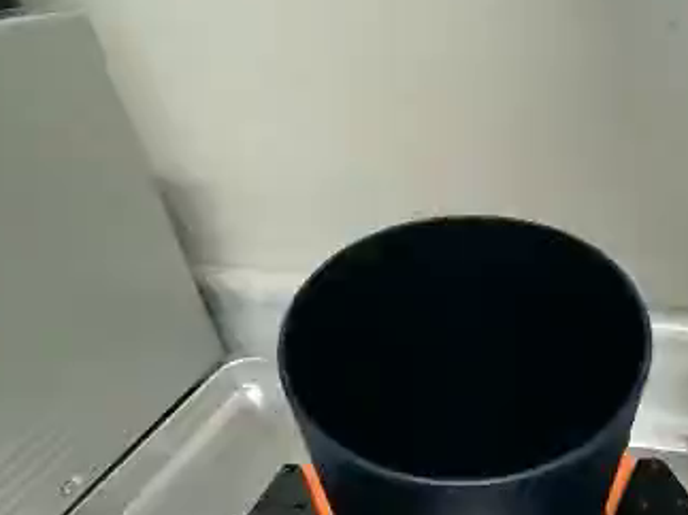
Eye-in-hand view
Q: Of the two, the point at x=256, y=194 and the point at x=559, y=92, which one is farther back?
A: the point at x=256, y=194
Q: Is the point at x=514, y=447 more than 300 mm from where the picture was taken?
A: no
Q: Can you estimate how far the point at x=582, y=213 is from the point at x=642, y=154?
A: 61 mm
Q: When you look at this photo, can you tell me which of the two, the point at x=642, y=154 or the point at x=437, y=175, is positioned farther away from the camera that took it?
A: the point at x=437, y=175
Q: Quick one: depth of the point at x=484, y=88?
A: 382 mm
